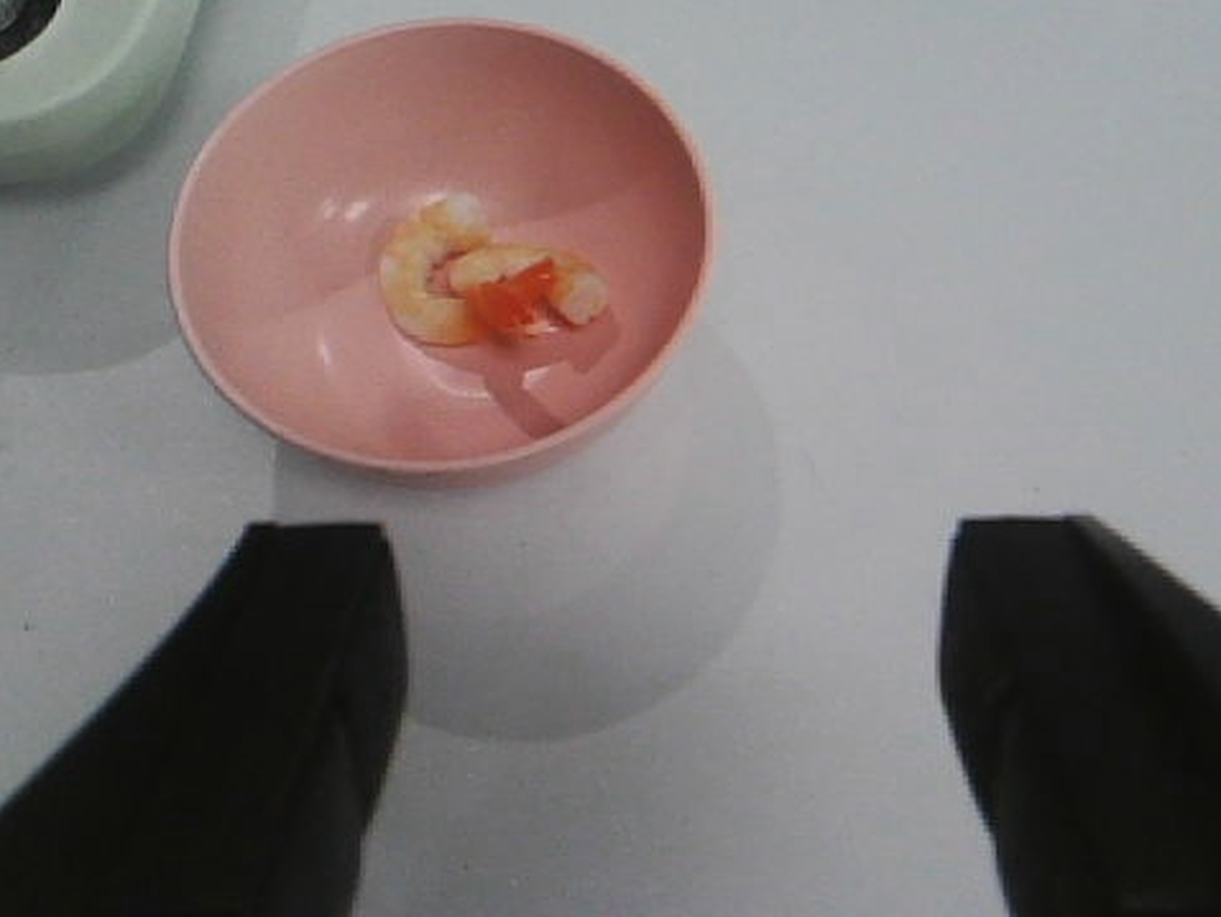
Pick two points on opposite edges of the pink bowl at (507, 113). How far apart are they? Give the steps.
Physical size: about 13.1 cm
Opposite edges: (175, 218), (706, 277)
Apparent size = sqrt((706 - 175)^2 + (277 - 218)^2) = 534 px
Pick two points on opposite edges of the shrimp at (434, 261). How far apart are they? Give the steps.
Physical size: about 4.1 cm
Opposite edges: (434, 203), (434, 343)
Apparent size = 343 - 203 = 140 px
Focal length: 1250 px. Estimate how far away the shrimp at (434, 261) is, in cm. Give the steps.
Depth = focal length * physical size / apparent size = 1250 * 4.1 / 140 = 36.6 cm
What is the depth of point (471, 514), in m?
0.336
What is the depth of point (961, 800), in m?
0.300
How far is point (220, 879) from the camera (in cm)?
6.9
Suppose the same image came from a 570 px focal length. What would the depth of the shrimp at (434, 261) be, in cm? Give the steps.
Depth = focal length * physical size / apparent size = 570 * 4.1 / 140 = 16.7 cm
